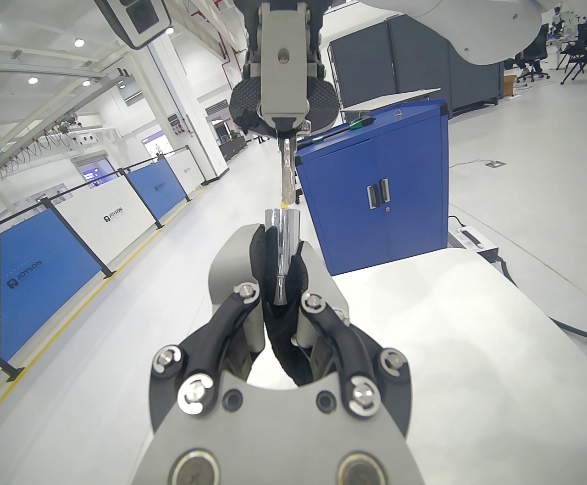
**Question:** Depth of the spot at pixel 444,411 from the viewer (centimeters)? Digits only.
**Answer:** 25.1

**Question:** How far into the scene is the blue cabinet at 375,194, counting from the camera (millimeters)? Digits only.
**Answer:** 965

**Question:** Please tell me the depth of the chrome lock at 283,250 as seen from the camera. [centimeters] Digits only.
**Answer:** 10.7

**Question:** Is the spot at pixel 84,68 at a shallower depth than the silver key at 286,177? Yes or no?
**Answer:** no

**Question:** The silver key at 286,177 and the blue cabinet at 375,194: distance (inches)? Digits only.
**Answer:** 37.9

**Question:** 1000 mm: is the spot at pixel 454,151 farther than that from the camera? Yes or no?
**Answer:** yes

